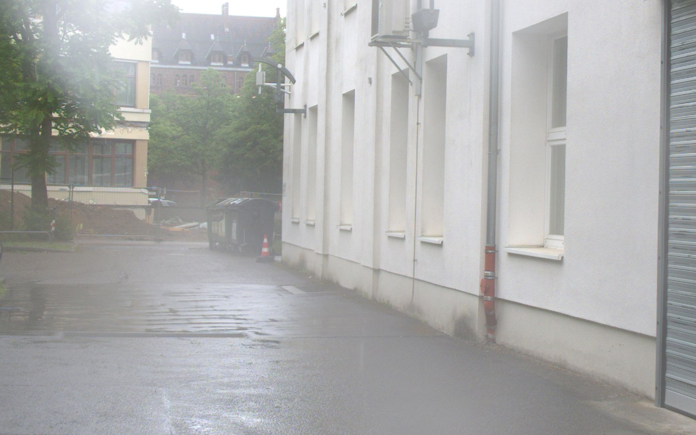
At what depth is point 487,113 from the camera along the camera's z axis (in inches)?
596

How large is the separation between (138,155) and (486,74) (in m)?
58.9

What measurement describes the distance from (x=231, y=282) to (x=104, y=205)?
38.6 m

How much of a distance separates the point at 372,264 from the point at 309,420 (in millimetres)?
11212

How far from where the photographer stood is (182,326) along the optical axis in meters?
17.0

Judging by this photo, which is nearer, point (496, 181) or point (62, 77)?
point (496, 181)

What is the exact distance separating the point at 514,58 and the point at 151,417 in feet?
21.6

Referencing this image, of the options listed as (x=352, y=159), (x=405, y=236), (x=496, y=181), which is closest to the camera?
(x=496, y=181)

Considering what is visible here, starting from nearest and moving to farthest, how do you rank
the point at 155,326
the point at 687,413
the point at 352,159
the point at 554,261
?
the point at 687,413, the point at 554,261, the point at 155,326, the point at 352,159

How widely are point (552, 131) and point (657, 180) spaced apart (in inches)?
147

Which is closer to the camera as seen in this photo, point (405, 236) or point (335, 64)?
point (405, 236)

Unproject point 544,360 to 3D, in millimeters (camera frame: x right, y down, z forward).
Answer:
(1957, 1415, 13650)

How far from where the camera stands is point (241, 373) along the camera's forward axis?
40.8ft

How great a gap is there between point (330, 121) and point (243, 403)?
1706cm

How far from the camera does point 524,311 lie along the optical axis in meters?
14.3

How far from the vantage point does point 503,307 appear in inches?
584

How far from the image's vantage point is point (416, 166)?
19.7 m

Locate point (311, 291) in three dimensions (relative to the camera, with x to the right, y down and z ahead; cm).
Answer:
(-59, 121, 2234)

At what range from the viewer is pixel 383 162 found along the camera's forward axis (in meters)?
20.3

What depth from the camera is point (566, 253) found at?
14.1m

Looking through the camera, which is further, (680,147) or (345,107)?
(345,107)

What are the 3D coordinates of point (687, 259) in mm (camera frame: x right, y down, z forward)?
(2529, 309, 10206)

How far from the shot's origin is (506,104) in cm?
1471
